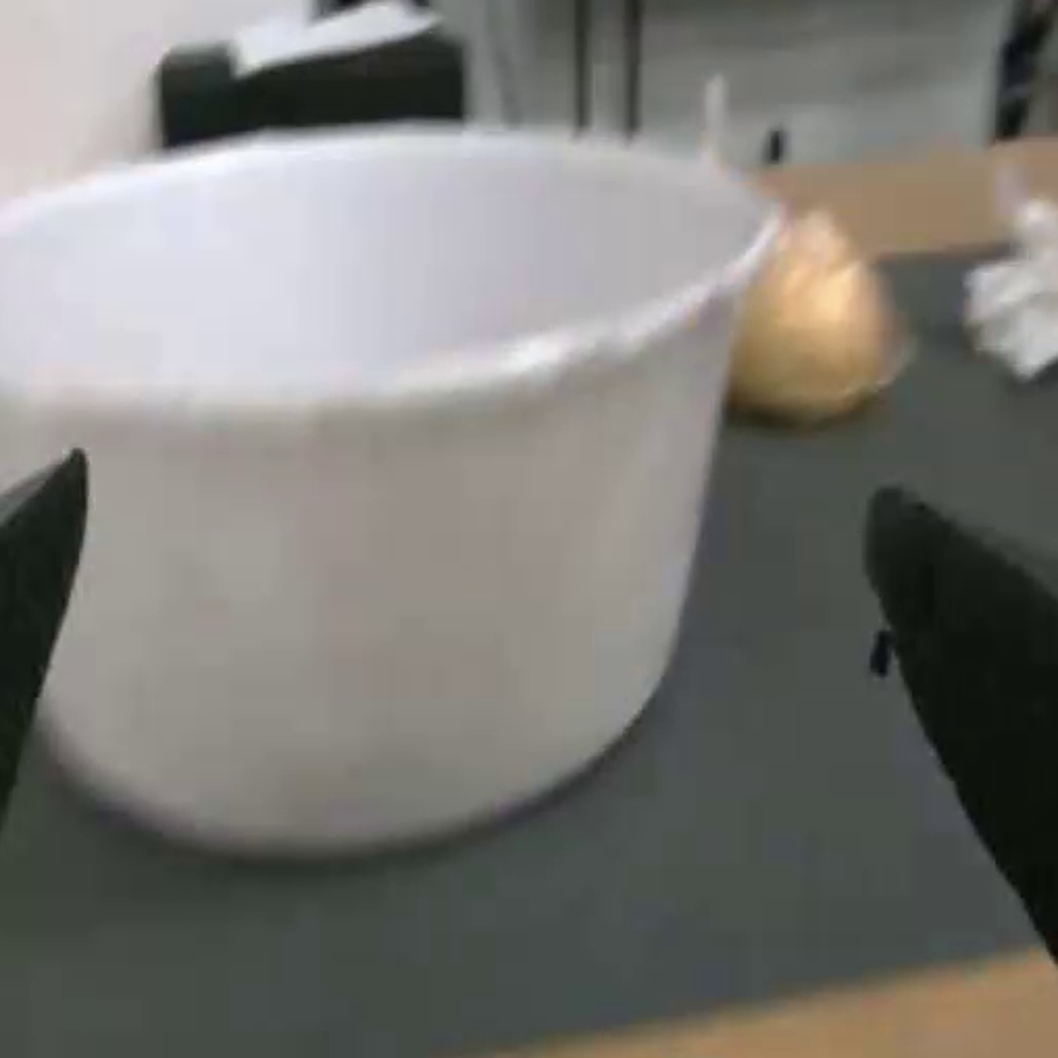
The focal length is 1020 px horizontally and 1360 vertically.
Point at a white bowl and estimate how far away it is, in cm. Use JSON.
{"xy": [334, 455], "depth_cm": 19.1}
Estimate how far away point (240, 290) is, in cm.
37.3
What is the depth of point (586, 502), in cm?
22.2
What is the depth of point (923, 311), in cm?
52.5
